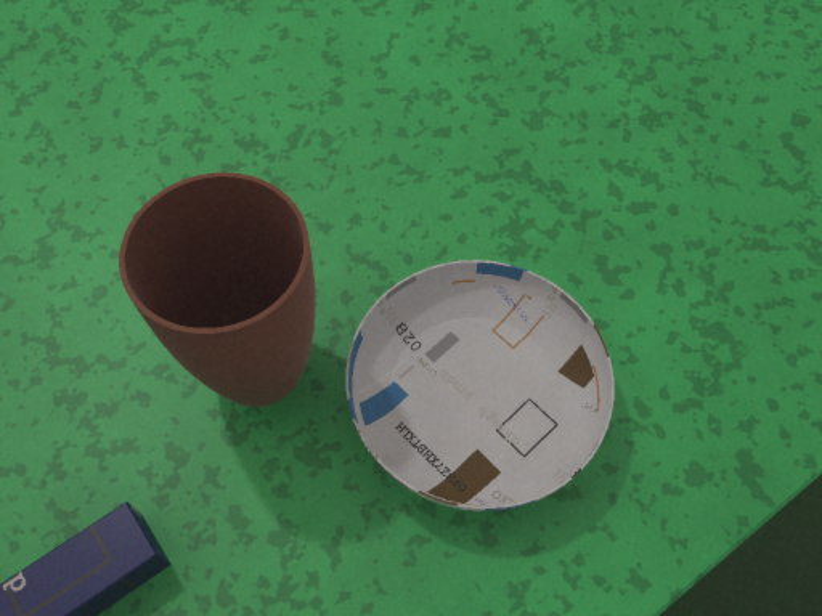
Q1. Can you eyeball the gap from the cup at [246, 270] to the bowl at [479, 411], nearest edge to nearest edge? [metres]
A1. 0.018 metres

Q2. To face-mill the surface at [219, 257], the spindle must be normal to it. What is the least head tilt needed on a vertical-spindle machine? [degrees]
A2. 84°

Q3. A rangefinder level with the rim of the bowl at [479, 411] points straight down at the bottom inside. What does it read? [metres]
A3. 0.026 metres

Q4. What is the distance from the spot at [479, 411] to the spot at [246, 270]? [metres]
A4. 0.135 metres

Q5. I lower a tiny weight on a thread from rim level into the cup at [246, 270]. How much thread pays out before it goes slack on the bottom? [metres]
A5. 0.114 metres

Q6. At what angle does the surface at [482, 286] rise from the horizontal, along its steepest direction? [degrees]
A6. 49°

